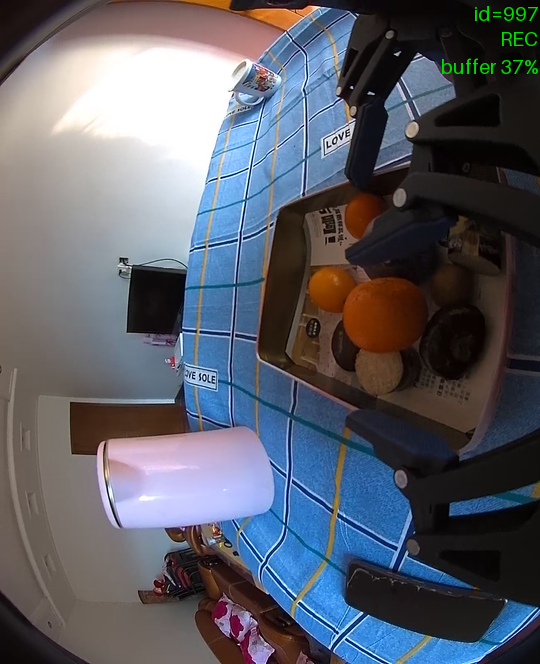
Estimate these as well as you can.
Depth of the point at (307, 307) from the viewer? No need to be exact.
approx. 0.25 metres
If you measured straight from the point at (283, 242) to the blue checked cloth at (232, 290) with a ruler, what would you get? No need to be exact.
approx. 0.18 metres
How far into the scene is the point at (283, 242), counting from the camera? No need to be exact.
approx. 0.23 metres
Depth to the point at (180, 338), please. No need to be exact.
approx. 2.11 metres
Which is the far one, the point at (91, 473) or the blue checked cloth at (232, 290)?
the point at (91, 473)
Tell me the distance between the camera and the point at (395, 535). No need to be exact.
approx. 0.14 metres
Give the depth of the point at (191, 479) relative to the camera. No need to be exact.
approx. 0.25 metres
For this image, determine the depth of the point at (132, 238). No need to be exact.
approx. 1.34 metres
